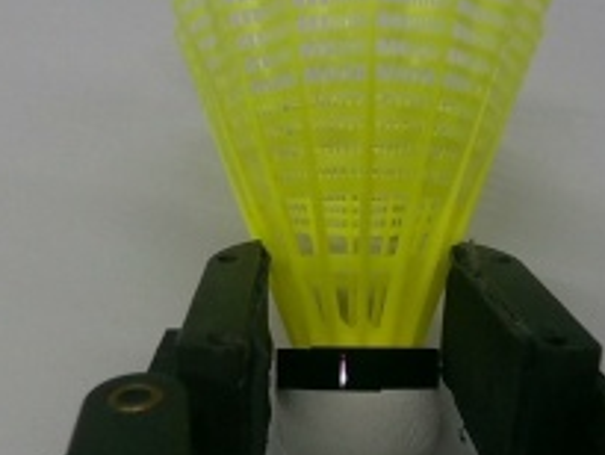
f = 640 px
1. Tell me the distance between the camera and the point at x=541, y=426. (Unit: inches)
~2.8 inches.
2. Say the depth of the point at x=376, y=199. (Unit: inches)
~3.5 inches.
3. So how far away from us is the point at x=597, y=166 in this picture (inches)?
~5.4 inches.
